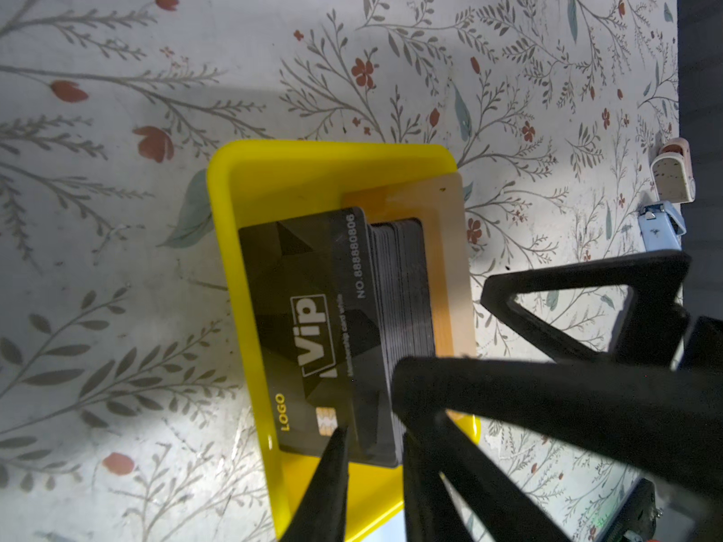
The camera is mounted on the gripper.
- Which is farther away in this picture, the point at x=217, y=63 or the point at x=420, y=437?
= point at x=217, y=63
- Which is farther away in this picture, the point at x=577, y=520 or the point at x=218, y=354?
= point at x=577, y=520
- Which is farther away in this picture, the point at x=649, y=162 or the point at x=158, y=263?
= point at x=649, y=162
- distance camera the point at x=131, y=302
Give it in m. No need to be exact. Number only.
= 0.11
- If you stretched a string from the point at x=420, y=437 straight to the point at x=131, y=302, how long would it be? Give it in m. No need to be exact. Number only.
= 0.10
